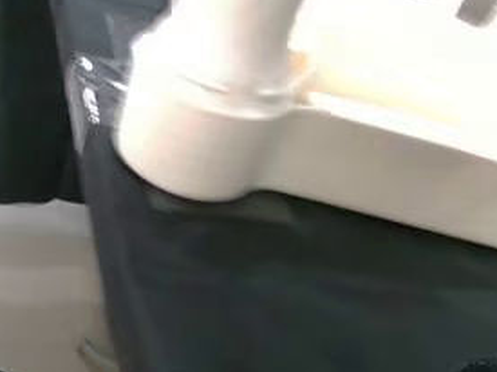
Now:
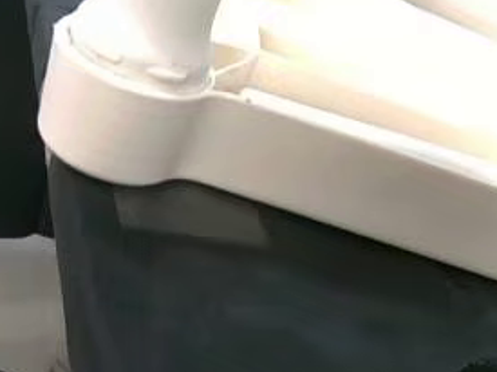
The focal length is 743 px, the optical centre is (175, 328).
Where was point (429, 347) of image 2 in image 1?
[483, 327]
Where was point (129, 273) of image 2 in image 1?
[212, 266]
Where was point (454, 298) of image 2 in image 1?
out of view
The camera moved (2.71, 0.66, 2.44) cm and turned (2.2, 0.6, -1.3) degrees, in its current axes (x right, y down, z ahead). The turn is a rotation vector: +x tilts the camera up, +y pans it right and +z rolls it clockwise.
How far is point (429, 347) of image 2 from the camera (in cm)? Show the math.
Match in image 1: (483, 327)
Lens distortion: small
Corrected for the turn = (483, 327) rotated by (-2.2, -0.6, 1.3) degrees = (474, 362)
Disparity in x = 474 - 429 = 45 px
Pixels from centre = 474 - 175 = 299 px
Depth = (focal length * move right - pixels from centre * move ahead) / disparity = (743 * 2.71 - 299 * 2.44) / 45 = (2013.53 - 729.56) / 45 = 1283.97 / 45 = 28.5 cm
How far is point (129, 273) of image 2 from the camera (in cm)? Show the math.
Match in image 1: (212, 266)
Lens distortion: small
Corrected for the turn = (212, 266) rotated by (-2.2, -0.6, 1.3) degrees = (205, 295)
Disparity in x = 205 - 129 = 76 px
Pixels from centre = 205 - 175 = 30 px
Depth = (focal length * move right - pixels from centre * move ahead) / disparity = (743 * 2.71 - 30 * 2.44) / 76 = (2013.53 - 73.2) / 76 = 1940.33 / 76 = 25.5 cm
